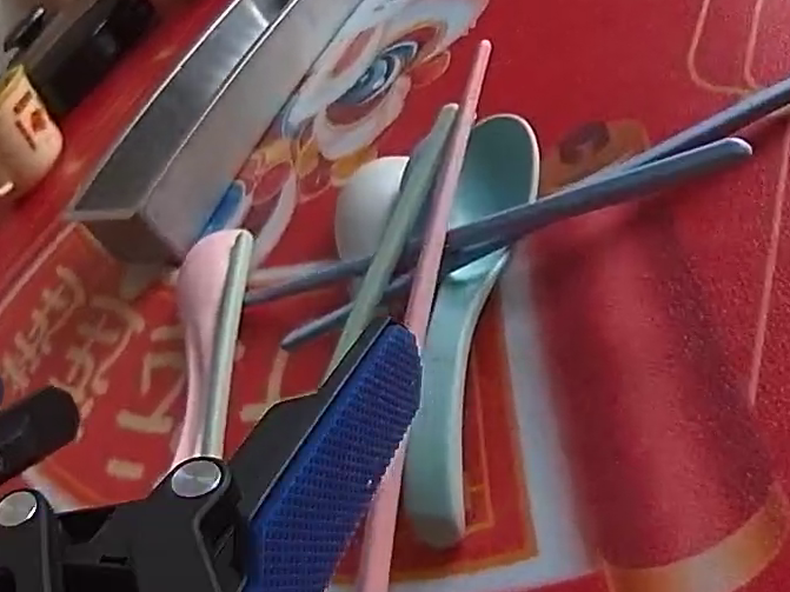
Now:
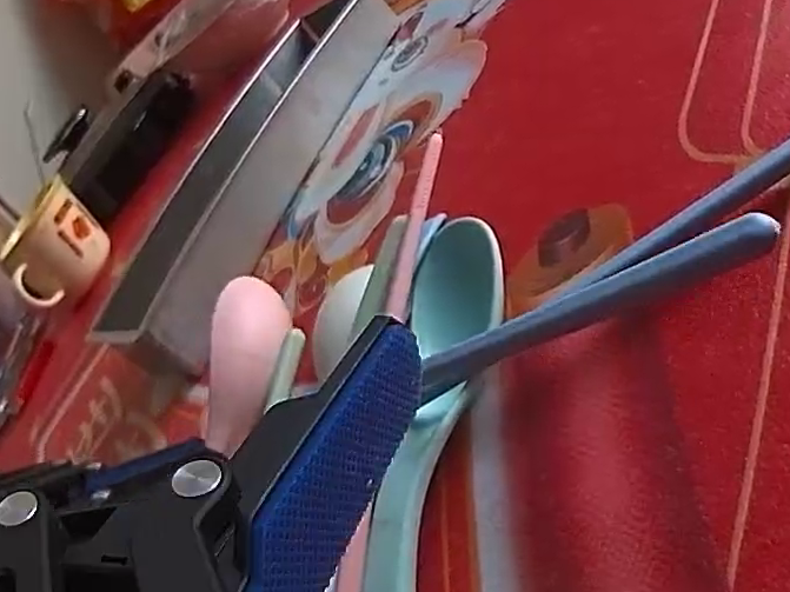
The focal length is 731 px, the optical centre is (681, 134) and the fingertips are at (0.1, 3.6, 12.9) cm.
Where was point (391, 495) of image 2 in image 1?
[441, 336]
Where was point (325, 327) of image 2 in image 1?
[350, 206]
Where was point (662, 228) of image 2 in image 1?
[674, 139]
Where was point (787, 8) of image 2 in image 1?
out of view
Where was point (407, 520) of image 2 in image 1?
[458, 357]
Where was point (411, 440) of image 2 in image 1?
[455, 295]
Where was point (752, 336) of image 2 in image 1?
[759, 217]
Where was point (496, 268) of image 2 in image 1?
[534, 154]
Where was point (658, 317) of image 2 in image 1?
[674, 203]
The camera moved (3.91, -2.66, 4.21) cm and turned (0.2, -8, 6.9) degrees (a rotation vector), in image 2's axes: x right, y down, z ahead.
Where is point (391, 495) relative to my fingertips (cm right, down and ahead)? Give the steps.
Same point in image 1: (441, 336)
Lens distortion: too large to triangulate
Estimated depth ≈ 15.7 cm
Right of the camera ≈ -7.3 cm
Down from the camera ≈ 9.1 cm
From the fingertips = (right, down, depth) − fingertips = (-7.3, 9.1, 15.7) − (0.1, 3.6, 12.9) = (-7.4, 5.5, 2.8) cm
Between the fingers? no
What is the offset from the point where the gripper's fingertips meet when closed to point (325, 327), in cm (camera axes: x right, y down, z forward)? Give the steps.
Same point in image 1: (350, 206)
Lens distortion: too large to triangulate
Estimated depth ≈ 22.3 cm
Right of the camera ≈ -12.2 cm
Down from the camera ≈ 6.6 cm
From the fingertips = (right, down, depth) − fingertips = (-12.2, 6.6, 22.3) − (0.1, 3.6, 12.9) = (-12.3, 3.0, 9.4) cm
Between the fingers? no
